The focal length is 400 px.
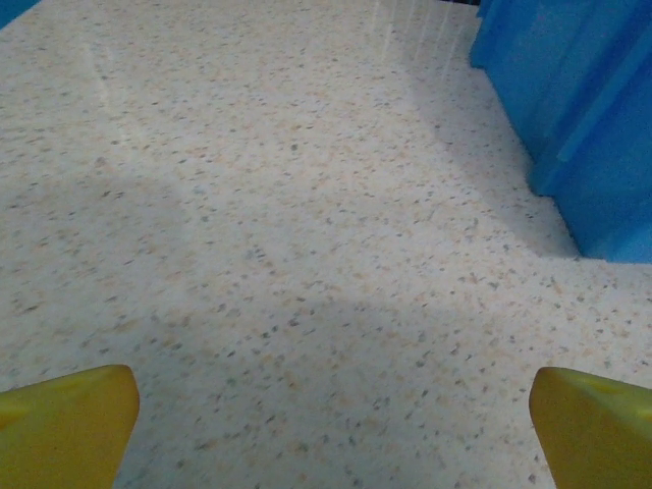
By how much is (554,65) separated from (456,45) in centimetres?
13.4

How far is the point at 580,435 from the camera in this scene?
7.6 cm

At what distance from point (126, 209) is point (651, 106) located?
0.227 meters

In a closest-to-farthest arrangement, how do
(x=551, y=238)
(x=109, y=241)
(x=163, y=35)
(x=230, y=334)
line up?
1. (x=230, y=334)
2. (x=109, y=241)
3. (x=551, y=238)
4. (x=163, y=35)

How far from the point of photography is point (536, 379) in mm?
91

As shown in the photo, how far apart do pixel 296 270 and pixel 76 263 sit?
0.095 meters

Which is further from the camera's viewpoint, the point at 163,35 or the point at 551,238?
the point at 163,35

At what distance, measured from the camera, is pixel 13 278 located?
6.41 inches

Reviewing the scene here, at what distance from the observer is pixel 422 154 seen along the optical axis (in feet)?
0.772

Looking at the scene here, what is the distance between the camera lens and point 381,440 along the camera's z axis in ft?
0.454

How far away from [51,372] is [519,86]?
0.944 feet

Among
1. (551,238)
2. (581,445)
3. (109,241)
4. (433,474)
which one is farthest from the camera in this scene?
(551,238)

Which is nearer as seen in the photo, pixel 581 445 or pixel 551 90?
pixel 581 445

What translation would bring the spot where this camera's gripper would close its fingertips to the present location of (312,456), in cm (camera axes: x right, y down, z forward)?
(-0.6, 3.8, 4.0)

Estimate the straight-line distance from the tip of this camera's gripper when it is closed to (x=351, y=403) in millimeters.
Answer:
58

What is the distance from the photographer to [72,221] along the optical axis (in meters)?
0.183

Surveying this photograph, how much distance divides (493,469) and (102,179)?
21.4cm

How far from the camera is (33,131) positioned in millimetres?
217

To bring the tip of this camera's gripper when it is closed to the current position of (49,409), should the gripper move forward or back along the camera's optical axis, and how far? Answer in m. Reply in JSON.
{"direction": "back", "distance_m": 0.024}

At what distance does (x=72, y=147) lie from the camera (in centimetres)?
21.3

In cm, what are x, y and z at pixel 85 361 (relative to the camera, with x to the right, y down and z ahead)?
(-8.9, 4.3, 14.6)

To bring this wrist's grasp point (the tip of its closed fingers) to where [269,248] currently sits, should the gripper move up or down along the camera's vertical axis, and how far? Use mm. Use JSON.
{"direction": "up", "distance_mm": 32}

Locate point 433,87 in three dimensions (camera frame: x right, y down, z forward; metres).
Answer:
(0.077, -0.112, 0.282)

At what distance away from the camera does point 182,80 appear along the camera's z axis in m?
0.259

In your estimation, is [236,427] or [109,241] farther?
[109,241]

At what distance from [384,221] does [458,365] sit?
77 mm

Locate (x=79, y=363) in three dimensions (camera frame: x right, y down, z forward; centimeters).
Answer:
(-9.1, 4.4, 14.5)
